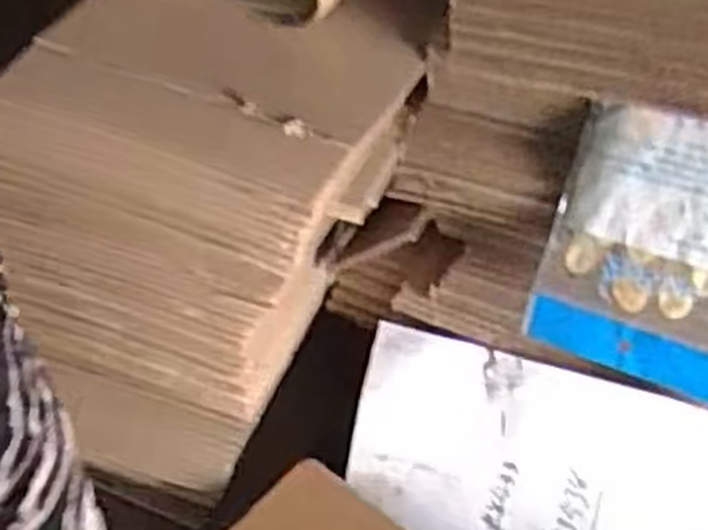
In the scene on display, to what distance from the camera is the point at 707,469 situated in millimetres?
678

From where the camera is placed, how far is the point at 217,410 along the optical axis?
75.6 centimetres

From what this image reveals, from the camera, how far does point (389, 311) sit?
31.26 inches

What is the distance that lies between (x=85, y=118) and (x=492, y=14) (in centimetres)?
30.1

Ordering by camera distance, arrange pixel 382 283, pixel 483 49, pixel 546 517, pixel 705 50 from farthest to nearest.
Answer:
pixel 382 283
pixel 546 517
pixel 483 49
pixel 705 50

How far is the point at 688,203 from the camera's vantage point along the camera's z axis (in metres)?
0.624

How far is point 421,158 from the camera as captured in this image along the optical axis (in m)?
0.722

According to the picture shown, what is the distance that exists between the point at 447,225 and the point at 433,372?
4.52 inches

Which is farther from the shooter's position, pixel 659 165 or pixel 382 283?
pixel 382 283

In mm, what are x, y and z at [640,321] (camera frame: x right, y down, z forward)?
(188, 37, 645)

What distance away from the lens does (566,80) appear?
0.637m

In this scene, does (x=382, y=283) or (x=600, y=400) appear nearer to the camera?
(x=600, y=400)

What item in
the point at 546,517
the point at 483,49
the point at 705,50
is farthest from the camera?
the point at 546,517

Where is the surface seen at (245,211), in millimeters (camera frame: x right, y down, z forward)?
(-74, -37, 673)

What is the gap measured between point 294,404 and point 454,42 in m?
0.534

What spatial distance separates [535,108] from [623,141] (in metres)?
0.064

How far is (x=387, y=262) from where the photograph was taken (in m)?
0.818

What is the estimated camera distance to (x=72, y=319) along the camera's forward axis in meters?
0.788

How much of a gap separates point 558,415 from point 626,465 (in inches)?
2.31

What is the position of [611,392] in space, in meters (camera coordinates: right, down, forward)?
(0.184, 0.092, 0.705)

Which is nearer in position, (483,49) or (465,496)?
(483,49)

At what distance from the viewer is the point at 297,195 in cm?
65.5

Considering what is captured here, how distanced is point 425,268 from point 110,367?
268 mm
